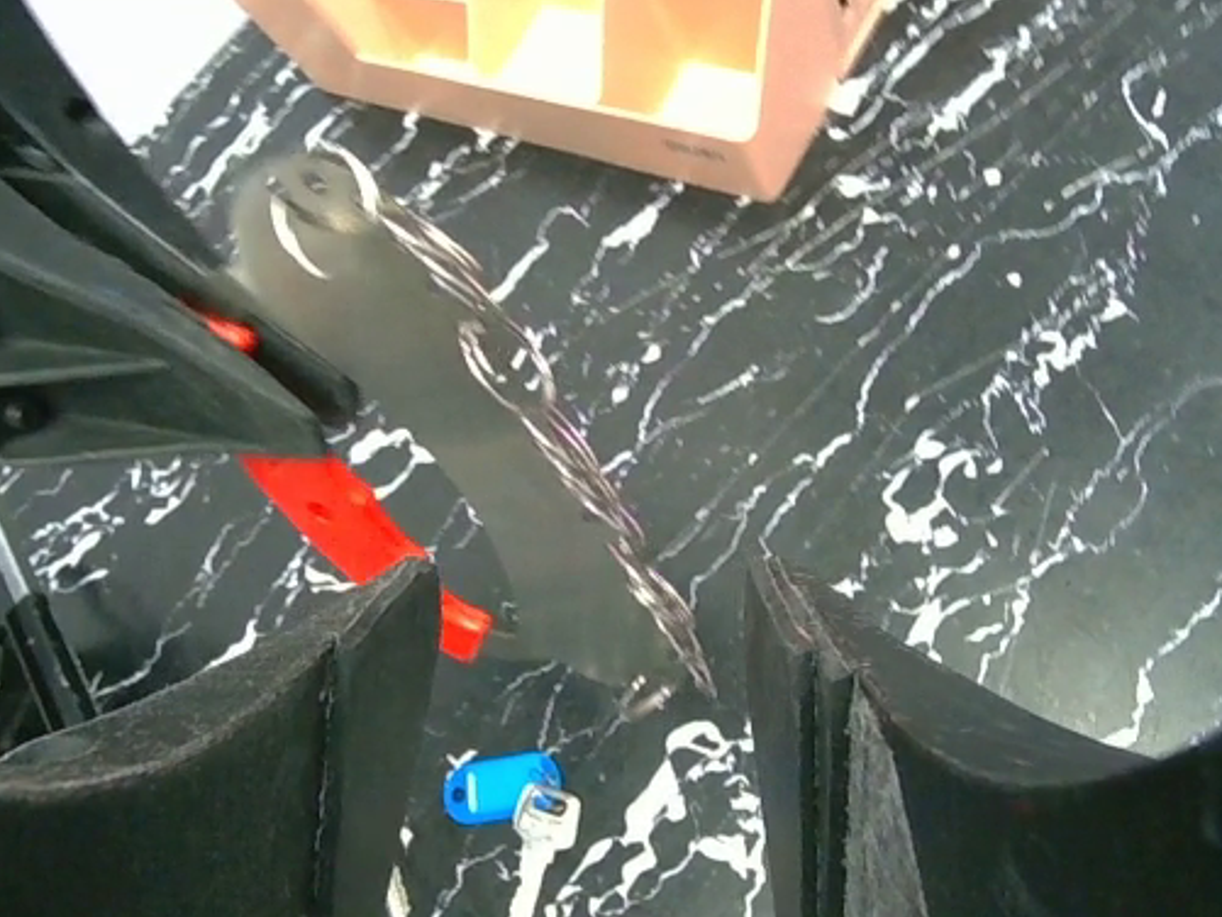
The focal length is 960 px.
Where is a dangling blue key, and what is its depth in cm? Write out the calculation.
Location: (484, 788)
Endpoints: (499, 756), (507, 819)
Size in pixels = √((507 − 499)² + (819 − 756)²) = 64 px
Physical size ≈ 2.3 cm
Distance = focal length × physical size ÷ size in pixels = 960 × 2.3 ÷ 64 = 34.5 cm
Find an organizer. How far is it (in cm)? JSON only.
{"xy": [664, 25], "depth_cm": 43.4}
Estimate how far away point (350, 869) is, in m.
0.099
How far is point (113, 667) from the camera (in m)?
0.469
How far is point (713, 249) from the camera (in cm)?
41.9
